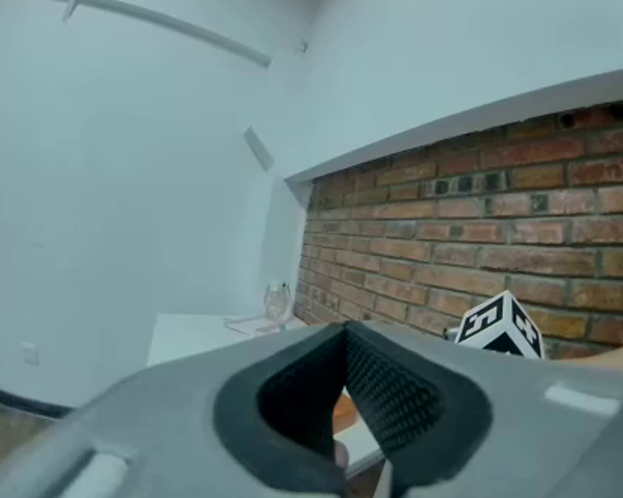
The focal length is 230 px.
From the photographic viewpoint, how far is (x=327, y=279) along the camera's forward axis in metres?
0.940

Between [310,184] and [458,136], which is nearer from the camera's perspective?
[458,136]

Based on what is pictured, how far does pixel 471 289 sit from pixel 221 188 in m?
1.119

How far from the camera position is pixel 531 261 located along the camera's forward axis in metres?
0.331

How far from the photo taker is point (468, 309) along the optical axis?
0.443 m

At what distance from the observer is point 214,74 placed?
985mm

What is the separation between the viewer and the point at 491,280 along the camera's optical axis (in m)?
0.403

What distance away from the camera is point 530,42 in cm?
19.3

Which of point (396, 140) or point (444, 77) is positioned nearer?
point (444, 77)

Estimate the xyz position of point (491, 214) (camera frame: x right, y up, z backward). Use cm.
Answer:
(39.9, 6.7, -40.9)

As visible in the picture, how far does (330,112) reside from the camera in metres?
0.790

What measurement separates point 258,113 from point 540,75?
1.126 meters

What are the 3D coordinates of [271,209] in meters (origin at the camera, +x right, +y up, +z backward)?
(-0.196, 0.187, -1.095)

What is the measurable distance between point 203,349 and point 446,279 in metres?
0.729

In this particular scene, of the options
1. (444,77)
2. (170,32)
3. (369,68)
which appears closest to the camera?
(444,77)

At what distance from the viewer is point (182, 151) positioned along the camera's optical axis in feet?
3.222

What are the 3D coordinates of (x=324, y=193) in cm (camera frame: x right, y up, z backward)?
(5.7, 26.2, -104.8)

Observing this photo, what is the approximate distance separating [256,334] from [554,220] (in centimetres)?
94.7

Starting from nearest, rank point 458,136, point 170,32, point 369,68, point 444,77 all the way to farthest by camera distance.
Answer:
point 444,77 → point 458,136 → point 369,68 → point 170,32

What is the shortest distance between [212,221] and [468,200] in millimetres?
1072

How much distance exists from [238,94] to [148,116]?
19.10 inches

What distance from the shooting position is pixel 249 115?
3.640ft

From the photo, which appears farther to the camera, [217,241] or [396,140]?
[217,241]
